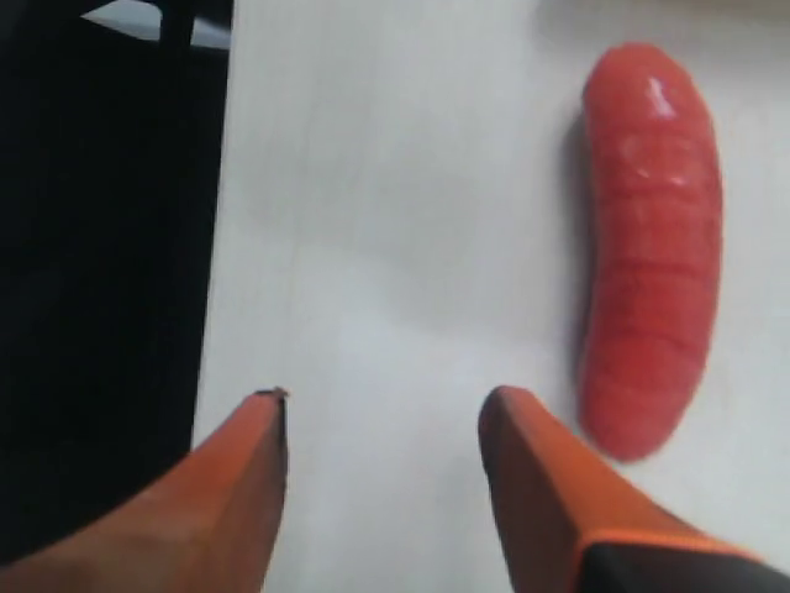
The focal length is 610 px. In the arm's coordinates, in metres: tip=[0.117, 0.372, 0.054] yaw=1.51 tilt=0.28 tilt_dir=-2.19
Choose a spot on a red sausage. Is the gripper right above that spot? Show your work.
Red sausage: pixel (657, 178)
Where the gripper would land: (436, 341)
Gap right in the picture: about 0.051 m
Gap up in the picture: about 0.049 m
Picture right, in the arm's axes = (cos(yaw), sin(yaw)) = (cos(1.51), sin(1.51)) = (0.061, 0.998)
Picture up, in the arm's axes = (-sin(yaw), cos(yaw)) = (-0.998, 0.061)
Move = gap right * picture right + gap up * picture up = 0.051 * (0.061, 0.998) + 0.049 * (-0.998, 0.061) = (-0.046, 0.054) m
Goal = tip + move = (0.117, 0.372) + (-0.046, 0.054) = (0.071, 0.426) m
Length of the move = sqrt((-0.046)^2 + 0.054^2) = 0.071 m
Lined up (within 0.02 m)? 0.071 >= 0.02, so no
